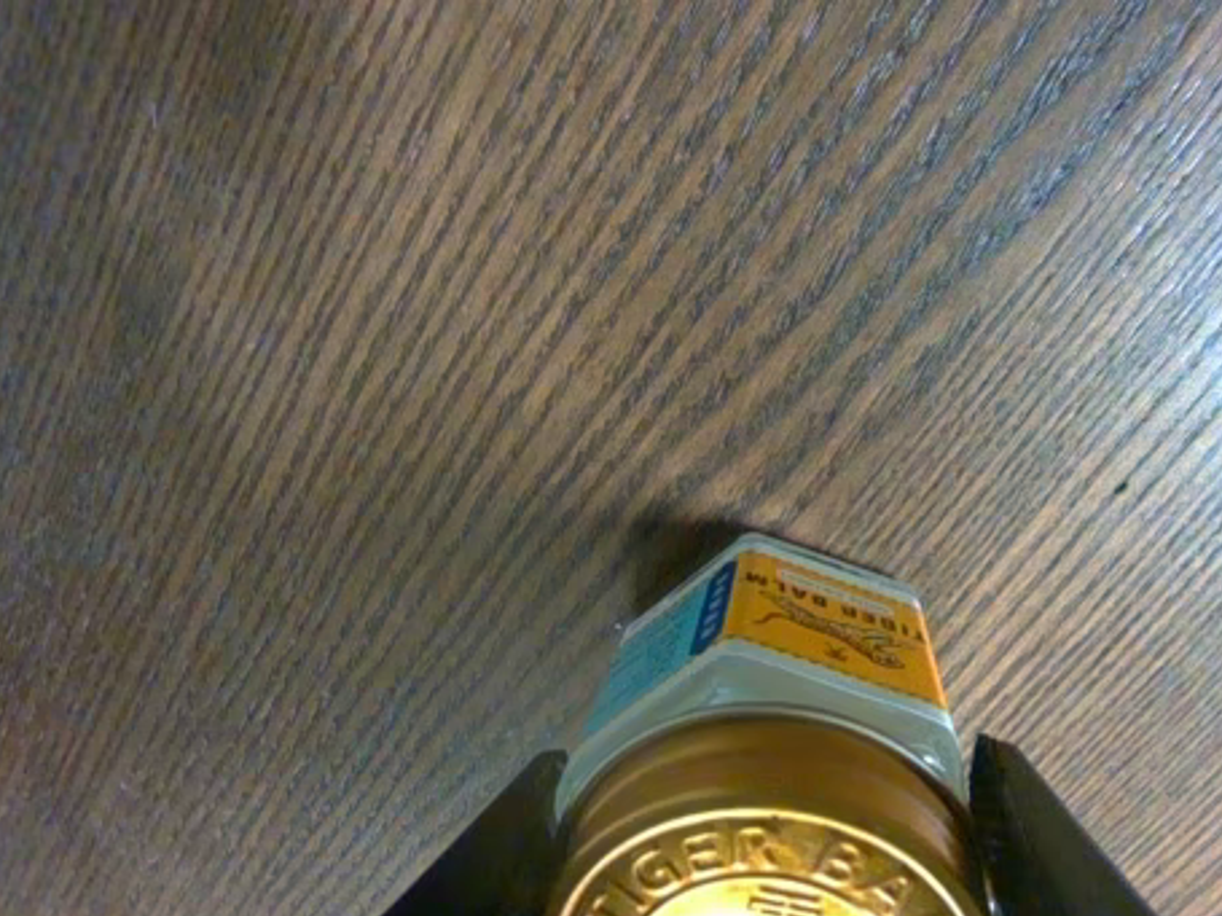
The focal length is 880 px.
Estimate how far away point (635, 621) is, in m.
0.119
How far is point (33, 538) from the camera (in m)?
0.125
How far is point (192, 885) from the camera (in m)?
0.143
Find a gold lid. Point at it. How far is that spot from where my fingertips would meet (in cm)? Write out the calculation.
Where the fingertips would meet: pixel (728, 800), depth ≈ 9.5 cm
Gold lid: pixel (772, 850), depth ≈ 6.9 cm
Forward = object depth - fingertip depth = 6.9 - 9.5 = -2.6 cm
Right of the fingertips ≈ 0.3 cm
Down from the fingertips ≈ -0.6 cm
Distance = √(forward² + right² + down²) = √((-2.6)² + 0.3² + (-0.6)²) = 2.7 cm
